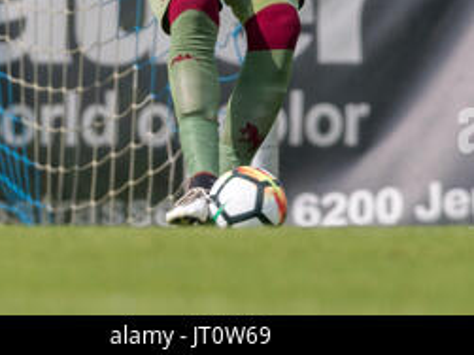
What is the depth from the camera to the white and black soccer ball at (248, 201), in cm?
914.1
